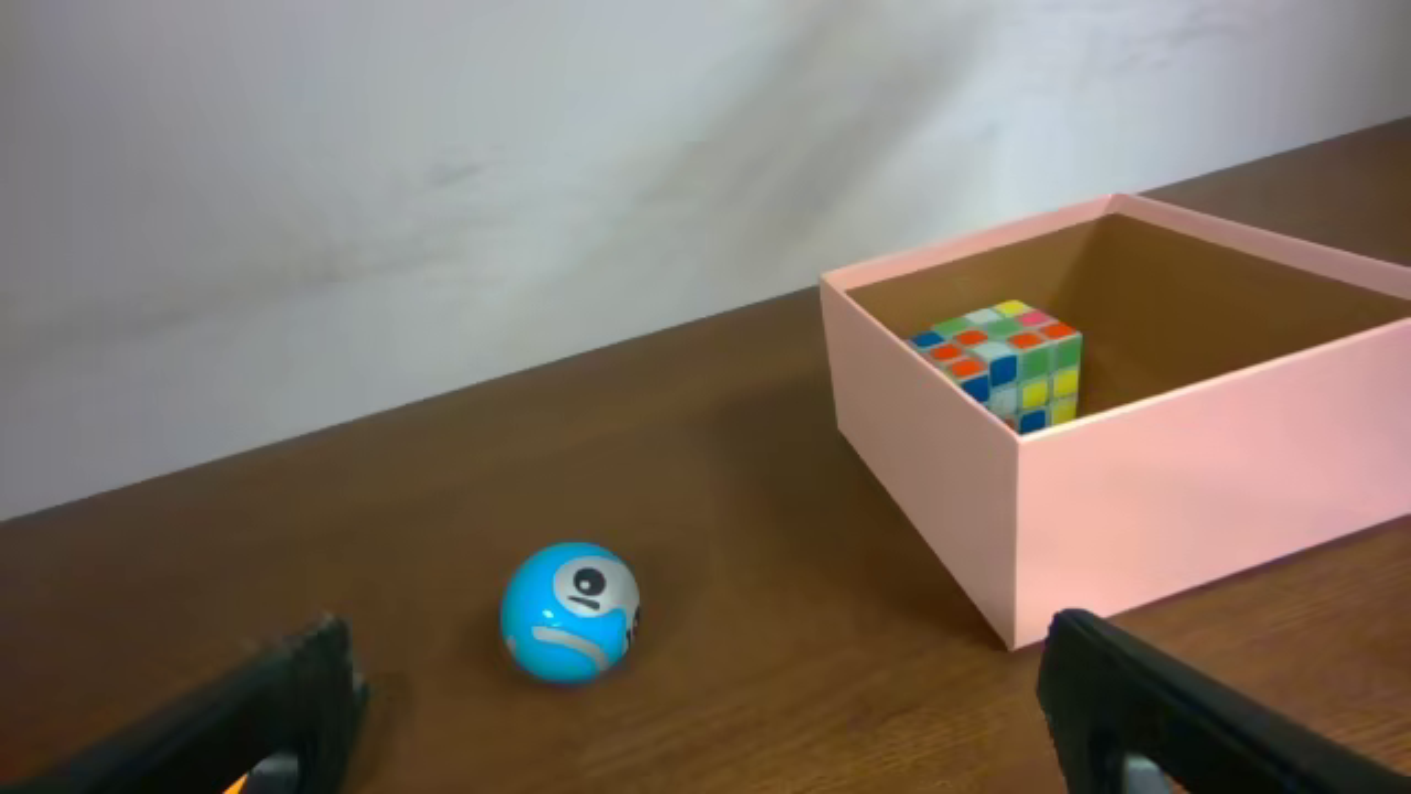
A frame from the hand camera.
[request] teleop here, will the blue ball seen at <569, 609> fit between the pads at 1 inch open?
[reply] No
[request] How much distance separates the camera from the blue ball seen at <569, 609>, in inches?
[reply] ~11.2 inches
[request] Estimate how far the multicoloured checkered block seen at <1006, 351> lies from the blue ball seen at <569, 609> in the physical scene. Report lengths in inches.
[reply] ~9.8 inches
